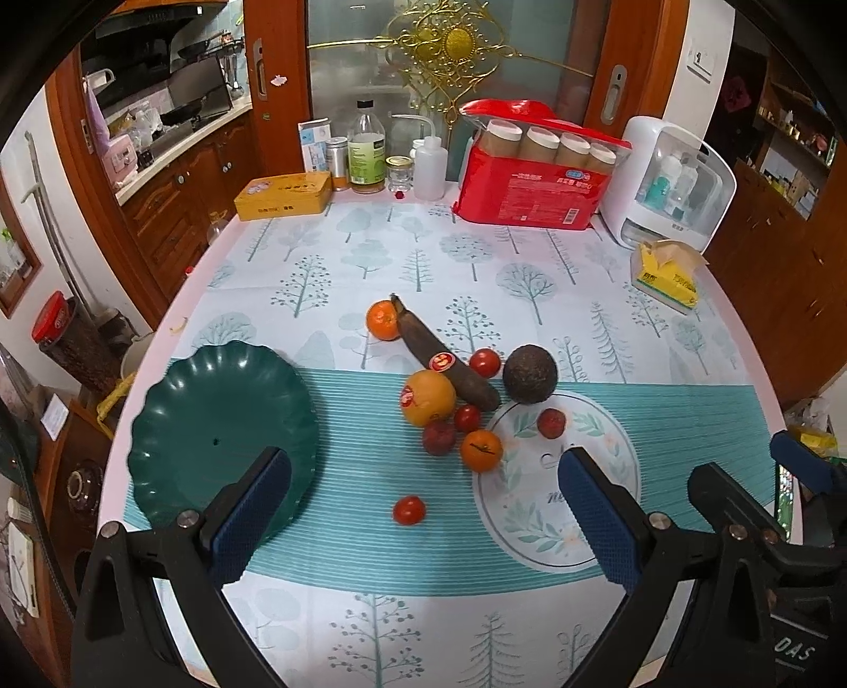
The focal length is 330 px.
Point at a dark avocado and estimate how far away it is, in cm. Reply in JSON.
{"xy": [529, 374], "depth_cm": 30.8}
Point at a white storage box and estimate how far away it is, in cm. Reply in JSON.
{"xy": [673, 185], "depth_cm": 46.5}
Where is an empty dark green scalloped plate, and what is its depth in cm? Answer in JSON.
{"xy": [211, 439], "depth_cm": 28.7}
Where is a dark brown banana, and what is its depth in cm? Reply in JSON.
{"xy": [450, 364], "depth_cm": 33.2}
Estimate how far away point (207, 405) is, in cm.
30.8
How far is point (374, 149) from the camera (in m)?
0.511
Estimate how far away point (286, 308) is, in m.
0.405
